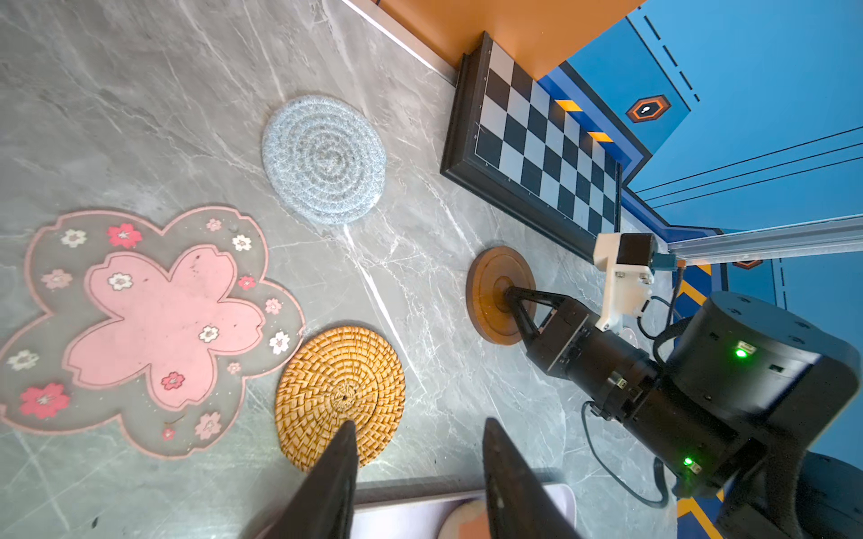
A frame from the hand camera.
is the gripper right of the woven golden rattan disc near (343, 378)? yes
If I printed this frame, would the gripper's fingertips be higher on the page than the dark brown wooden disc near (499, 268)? no
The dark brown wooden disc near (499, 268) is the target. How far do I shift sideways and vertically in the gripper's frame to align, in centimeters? right by 9.6 cm and down by 7.4 cm
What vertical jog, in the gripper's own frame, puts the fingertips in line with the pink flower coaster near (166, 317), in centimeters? down by 2.9 cm
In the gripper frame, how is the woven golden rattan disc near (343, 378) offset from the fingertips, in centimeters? left by 6.1 cm, down by 10.2 cm and forward by 12.2 cm
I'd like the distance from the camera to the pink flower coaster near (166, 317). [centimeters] about 19.6 cm
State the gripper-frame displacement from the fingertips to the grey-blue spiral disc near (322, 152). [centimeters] left by 8.1 cm, up by 5.2 cm and forward by 21.2 cm
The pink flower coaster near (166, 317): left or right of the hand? left
